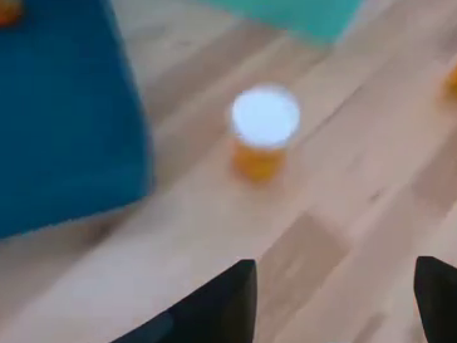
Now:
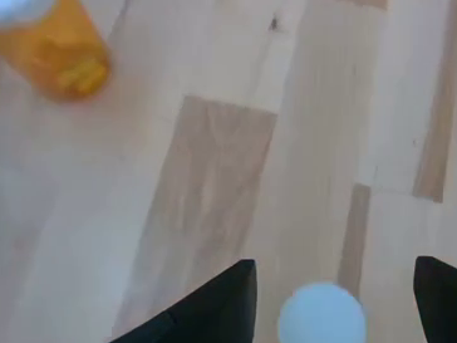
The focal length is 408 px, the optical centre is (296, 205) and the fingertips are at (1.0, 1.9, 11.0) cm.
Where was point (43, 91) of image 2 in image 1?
[236, 168]
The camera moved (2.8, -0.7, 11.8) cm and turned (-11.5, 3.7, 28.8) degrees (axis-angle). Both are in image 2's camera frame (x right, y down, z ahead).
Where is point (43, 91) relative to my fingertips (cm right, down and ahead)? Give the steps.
In image 1: (236, 168)
Lens distortion: small
Corrected for the turn = (236, 168) rotated by (11.5, -3.7, -28.8) degrees = (176, 128)
Shift in x = 176 - 43 = 133 px
Pixels from centre = 176 - 296 = -120 px
Depth = (focal length · move right - pixels from centre · move ahead) / shift = (408 · 2.8 - (-120) · 11.8) / 133 = (1142.4 - (-1416)) / 133 = 2558.4 / 133 = 19.2 cm
Right of the camera ≈ -12.1 cm
Down from the camera ≈ -5.4 cm
From the fingertips = (right, down, depth) - fingertips = (-12.1, -5.4, 19.2) - (1.0, 1.9, 11.0) = (-13.1, -7.3, 8.2) cm
Would closing now pinch that exact spot? no
